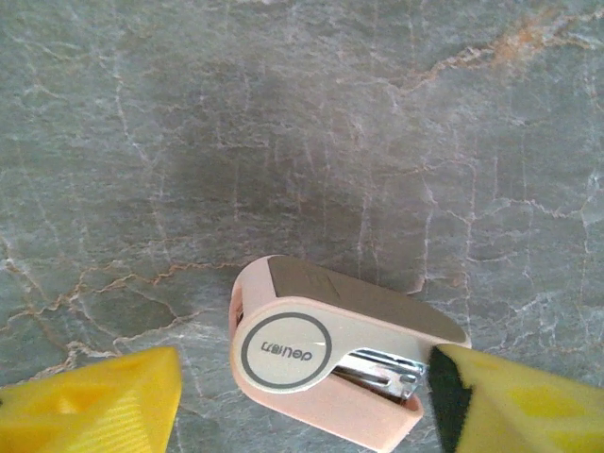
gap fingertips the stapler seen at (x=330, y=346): 11 millimetres
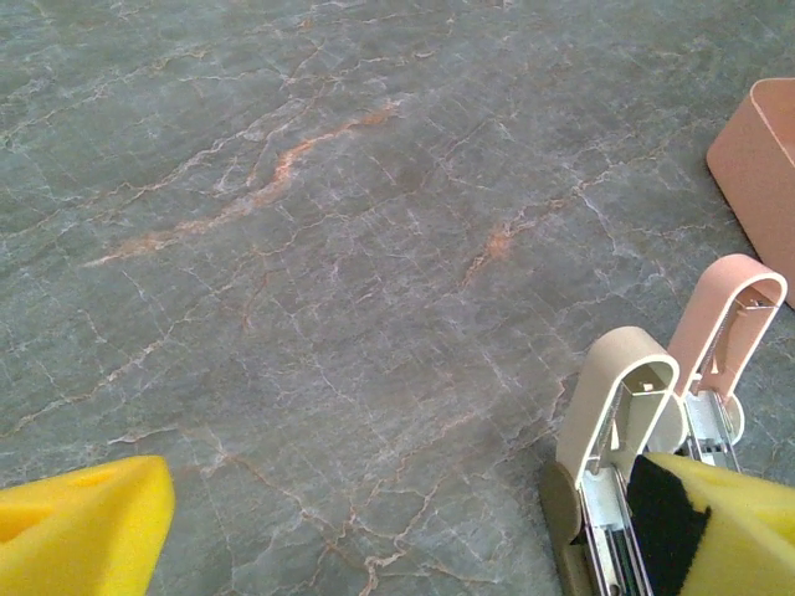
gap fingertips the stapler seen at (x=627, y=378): 91 millimetres
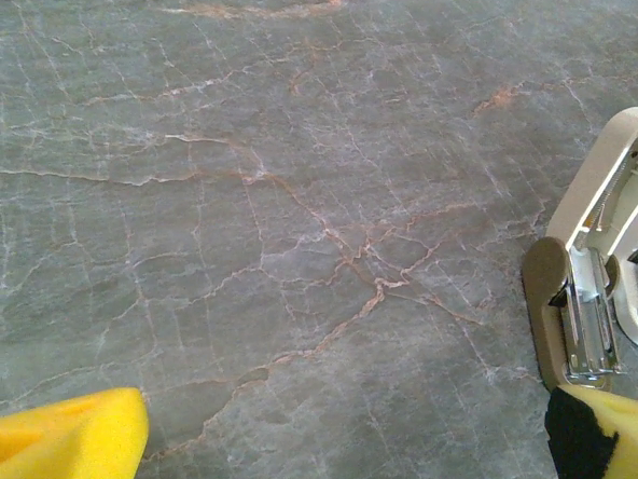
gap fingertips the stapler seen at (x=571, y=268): 120 millimetres
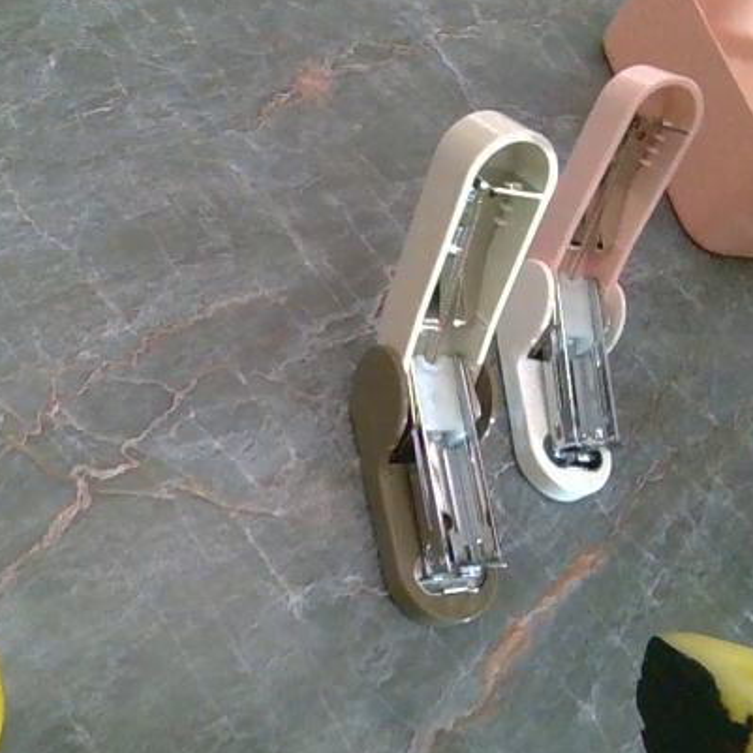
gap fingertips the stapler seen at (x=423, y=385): 94 millimetres
